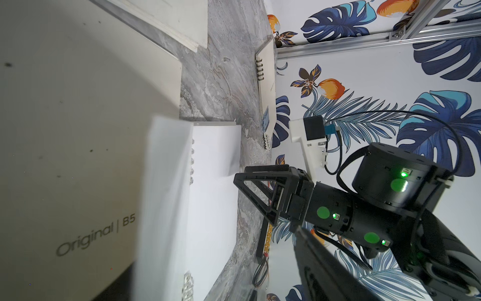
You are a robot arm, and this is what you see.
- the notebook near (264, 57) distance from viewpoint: 0.42 meters.
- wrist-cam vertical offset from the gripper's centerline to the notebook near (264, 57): Up by 0.08 meters.
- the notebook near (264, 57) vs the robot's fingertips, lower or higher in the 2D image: Higher.
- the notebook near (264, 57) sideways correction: Right by 0.07 meters.
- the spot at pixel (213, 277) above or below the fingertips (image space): Below.
